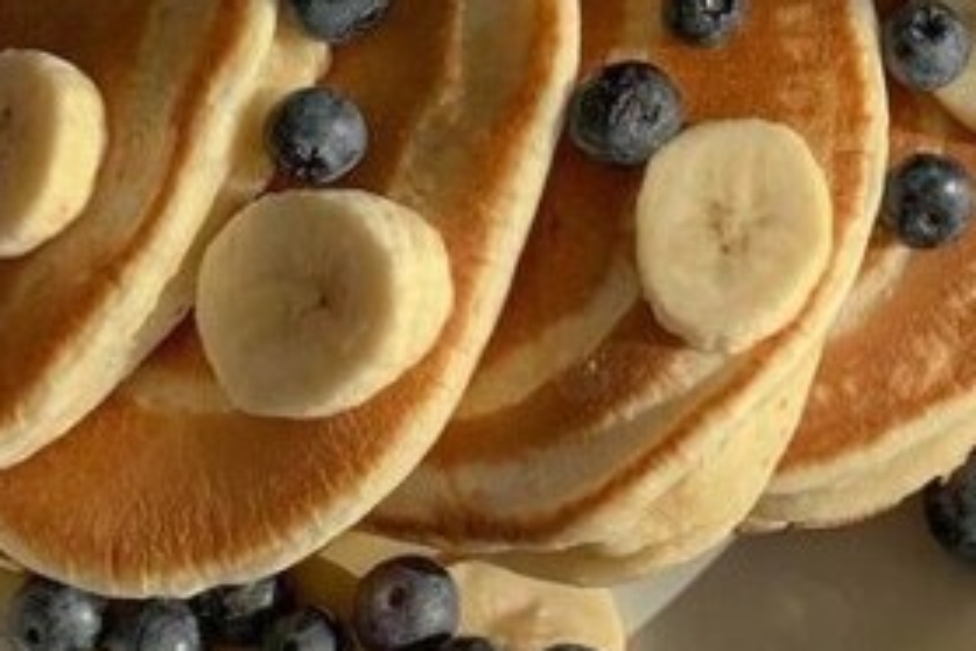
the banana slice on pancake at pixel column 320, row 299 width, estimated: 35 mm.
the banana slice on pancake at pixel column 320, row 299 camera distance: 470 mm.
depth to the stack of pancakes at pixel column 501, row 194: 477 mm.
